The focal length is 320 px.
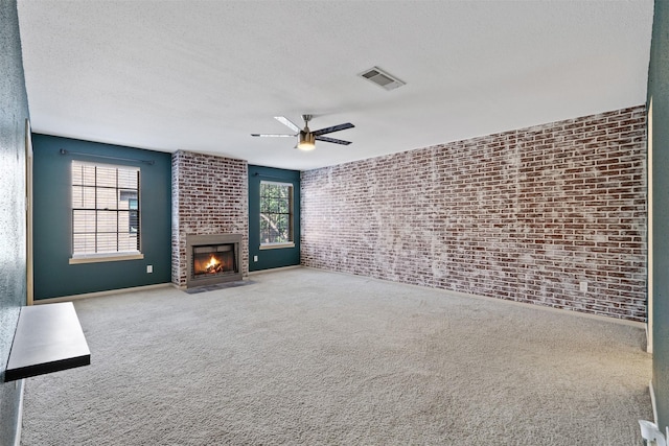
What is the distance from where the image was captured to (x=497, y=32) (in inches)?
85.7

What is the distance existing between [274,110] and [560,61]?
2.69m

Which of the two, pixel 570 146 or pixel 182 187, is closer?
pixel 570 146

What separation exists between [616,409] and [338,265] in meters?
5.51

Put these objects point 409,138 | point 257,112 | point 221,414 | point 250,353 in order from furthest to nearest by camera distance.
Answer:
point 409,138
point 257,112
point 250,353
point 221,414

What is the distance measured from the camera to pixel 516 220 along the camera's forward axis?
14.9ft

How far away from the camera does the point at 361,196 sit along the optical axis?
678 centimetres

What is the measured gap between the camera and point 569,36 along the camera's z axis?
2.22 m

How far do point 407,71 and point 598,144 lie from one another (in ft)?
9.27

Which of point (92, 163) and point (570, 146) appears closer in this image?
point (570, 146)

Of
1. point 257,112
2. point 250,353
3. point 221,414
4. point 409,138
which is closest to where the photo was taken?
point 221,414

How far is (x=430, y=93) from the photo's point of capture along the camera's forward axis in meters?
3.19

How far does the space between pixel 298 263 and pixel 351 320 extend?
4458 mm

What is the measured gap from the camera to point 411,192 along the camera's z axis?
5.87 m

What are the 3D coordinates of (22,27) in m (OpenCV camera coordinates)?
(-2.01, -1.26, 2.08)

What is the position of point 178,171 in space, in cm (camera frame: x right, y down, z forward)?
(-280, -92, 577)

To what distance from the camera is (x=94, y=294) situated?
5.13 meters

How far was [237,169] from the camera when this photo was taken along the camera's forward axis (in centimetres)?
658

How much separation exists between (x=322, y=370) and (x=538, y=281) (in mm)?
3364

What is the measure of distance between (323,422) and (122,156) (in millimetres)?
5492

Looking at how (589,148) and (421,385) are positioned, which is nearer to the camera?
(421,385)

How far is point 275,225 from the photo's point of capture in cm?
789

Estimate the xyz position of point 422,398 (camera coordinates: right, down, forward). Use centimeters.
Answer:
(60, 119, 217)
